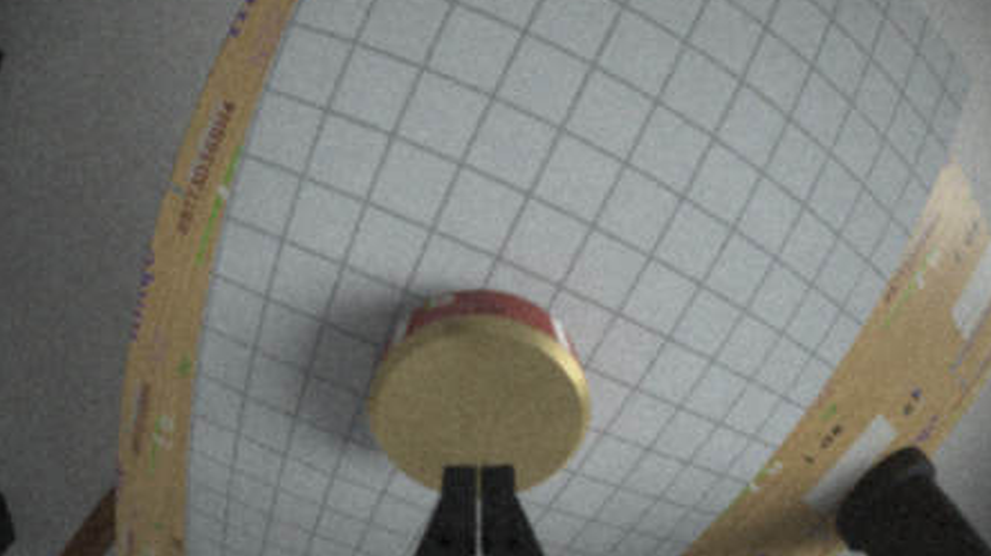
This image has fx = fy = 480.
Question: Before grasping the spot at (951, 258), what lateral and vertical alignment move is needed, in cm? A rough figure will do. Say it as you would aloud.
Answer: right by twenty-seven centimetres, up by five centimetres

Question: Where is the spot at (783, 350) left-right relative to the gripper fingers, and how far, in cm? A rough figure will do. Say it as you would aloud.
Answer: right by fifteen centimetres

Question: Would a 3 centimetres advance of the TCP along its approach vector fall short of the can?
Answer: yes

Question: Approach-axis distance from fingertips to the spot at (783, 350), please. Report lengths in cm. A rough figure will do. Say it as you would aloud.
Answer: eight centimetres

